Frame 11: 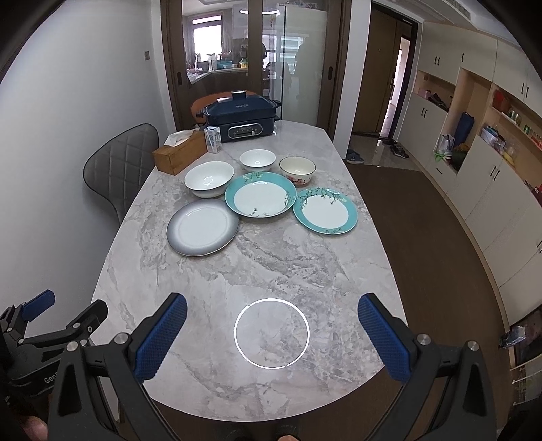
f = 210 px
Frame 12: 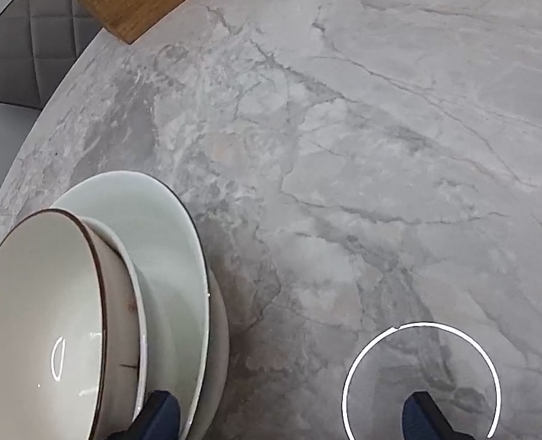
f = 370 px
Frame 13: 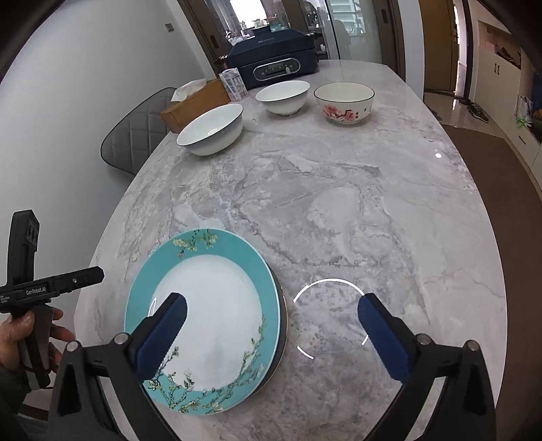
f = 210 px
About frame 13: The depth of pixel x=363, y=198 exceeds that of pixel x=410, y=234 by 1.7 in.
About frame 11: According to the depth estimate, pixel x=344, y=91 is 57.6 in from the camera.
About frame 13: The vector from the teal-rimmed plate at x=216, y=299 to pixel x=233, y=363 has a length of 3.1 in.
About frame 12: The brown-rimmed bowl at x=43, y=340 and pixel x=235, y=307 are 3.9 in apart.
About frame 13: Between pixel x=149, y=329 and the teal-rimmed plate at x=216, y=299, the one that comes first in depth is pixel x=149, y=329.
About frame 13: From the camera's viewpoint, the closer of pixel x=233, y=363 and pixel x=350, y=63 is pixel x=233, y=363.
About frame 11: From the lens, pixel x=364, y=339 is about 13.9 in away.
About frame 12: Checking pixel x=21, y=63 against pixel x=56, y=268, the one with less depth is pixel x=56, y=268.
